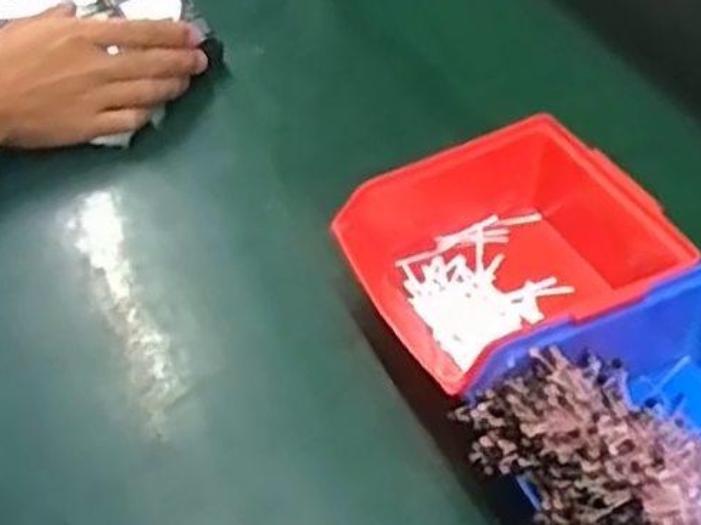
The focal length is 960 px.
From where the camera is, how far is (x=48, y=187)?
1.924 feet

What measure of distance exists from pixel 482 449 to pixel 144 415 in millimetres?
165

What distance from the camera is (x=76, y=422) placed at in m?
0.475

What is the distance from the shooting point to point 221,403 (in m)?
0.490

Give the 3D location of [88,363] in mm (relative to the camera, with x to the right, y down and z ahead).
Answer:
(-137, 53, 499)

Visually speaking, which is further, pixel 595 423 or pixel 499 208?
pixel 499 208

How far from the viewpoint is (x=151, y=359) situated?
0.504 metres

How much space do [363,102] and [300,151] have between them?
58mm

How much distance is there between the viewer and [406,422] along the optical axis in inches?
19.35

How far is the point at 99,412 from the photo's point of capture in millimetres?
481

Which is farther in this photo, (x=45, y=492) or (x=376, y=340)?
(x=376, y=340)

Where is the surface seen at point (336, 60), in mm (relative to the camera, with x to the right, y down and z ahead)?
(-10, -141, 671)

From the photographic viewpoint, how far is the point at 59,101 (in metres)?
0.576

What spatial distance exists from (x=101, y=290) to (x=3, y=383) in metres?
0.075

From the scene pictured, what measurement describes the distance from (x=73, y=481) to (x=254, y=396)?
0.097 meters

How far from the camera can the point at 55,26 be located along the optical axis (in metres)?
0.571

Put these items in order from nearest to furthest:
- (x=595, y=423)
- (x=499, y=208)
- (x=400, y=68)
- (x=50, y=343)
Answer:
1. (x=595, y=423)
2. (x=50, y=343)
3. (x=499, y=208)
4. (x=400, y=68)

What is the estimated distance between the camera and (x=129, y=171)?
598 millimetres

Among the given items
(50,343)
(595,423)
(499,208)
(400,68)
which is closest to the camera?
(595,423)

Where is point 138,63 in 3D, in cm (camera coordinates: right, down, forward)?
(-13.4, -12.6, 59.3)

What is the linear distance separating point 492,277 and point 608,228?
0.303 feet

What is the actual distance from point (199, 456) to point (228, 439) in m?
0.017
